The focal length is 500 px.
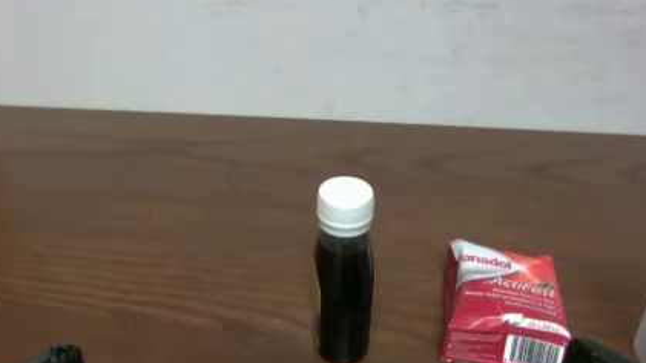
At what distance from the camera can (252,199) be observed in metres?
0.46

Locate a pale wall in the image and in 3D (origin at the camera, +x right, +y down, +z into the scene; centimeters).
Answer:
(353, 6), at (3.3, -19.2, 55.2)

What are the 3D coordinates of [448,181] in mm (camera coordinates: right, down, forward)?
(124, 0, 496)

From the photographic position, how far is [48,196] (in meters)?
0.47

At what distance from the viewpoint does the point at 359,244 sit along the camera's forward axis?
0.853 feet

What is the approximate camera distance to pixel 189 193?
1.548 feet

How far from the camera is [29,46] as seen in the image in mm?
620

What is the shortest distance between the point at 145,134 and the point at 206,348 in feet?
1.16

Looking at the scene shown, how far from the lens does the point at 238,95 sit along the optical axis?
61.9 centimetres

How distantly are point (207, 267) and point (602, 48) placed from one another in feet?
1.55

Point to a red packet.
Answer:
[504, 308]

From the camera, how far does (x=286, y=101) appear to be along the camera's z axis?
24.23 inches

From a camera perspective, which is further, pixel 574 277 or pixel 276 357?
pixel 574 277

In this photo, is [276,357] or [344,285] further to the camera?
[276,357]

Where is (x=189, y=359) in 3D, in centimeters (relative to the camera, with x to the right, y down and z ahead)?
(-8.2, 11.0, 30.3)

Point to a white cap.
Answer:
(346, 204)

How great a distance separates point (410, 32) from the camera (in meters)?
0.56

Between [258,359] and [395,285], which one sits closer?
[258,359]

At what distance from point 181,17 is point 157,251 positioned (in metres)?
0.31

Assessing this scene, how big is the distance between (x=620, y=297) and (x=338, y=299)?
218 millimetres
